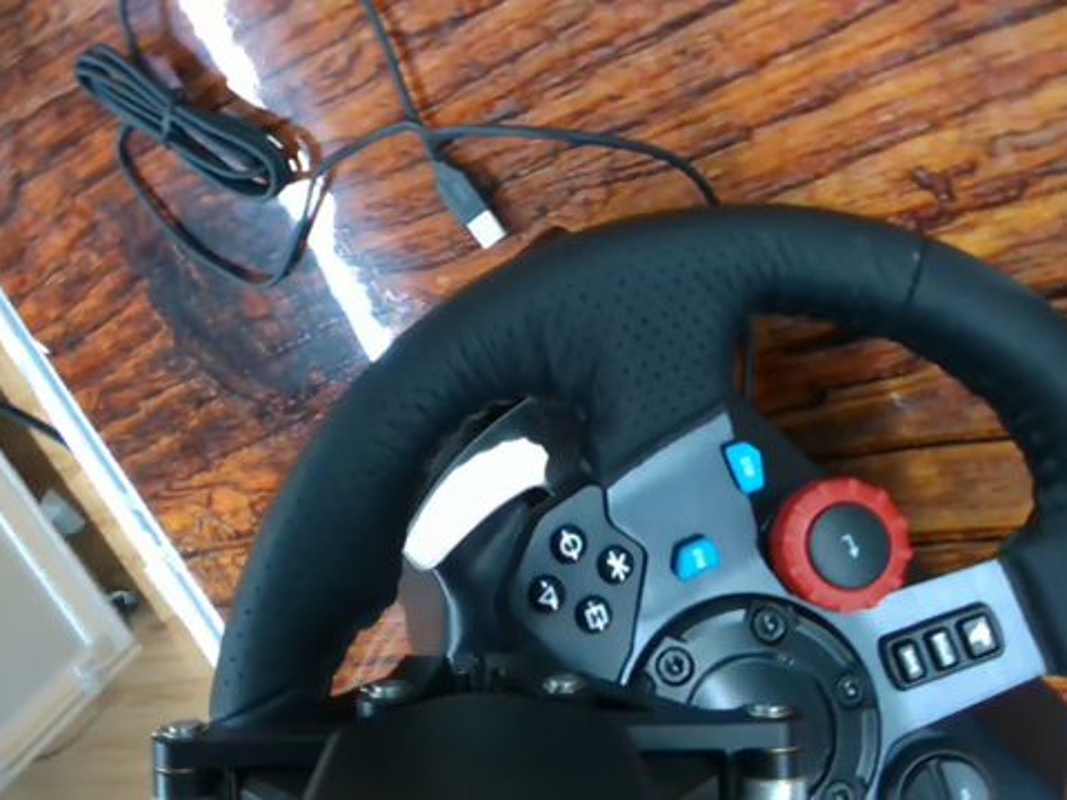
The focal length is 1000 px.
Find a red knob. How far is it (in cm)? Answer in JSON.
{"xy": [839, 543], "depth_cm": 25.9}
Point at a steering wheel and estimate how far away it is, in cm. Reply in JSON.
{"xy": [596, 330], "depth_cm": 25.4}
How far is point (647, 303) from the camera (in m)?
0.254
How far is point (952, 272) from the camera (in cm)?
25.9
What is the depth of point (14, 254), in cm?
54.0
